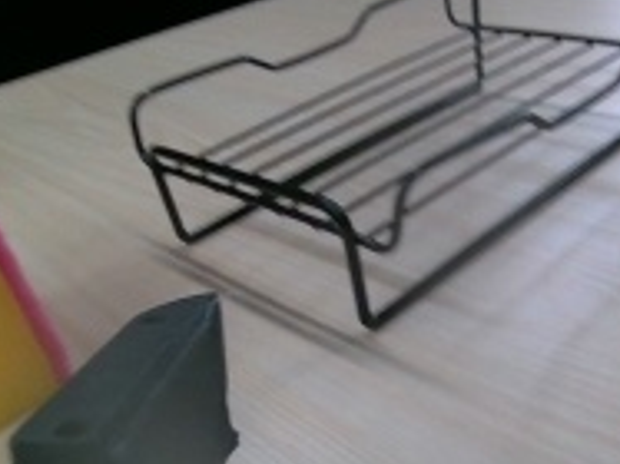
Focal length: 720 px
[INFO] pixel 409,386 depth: 20 cm
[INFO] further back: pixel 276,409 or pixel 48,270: pixel 48,270
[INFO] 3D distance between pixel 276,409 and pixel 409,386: 4 cm
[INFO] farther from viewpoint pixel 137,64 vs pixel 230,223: pixel 137,64
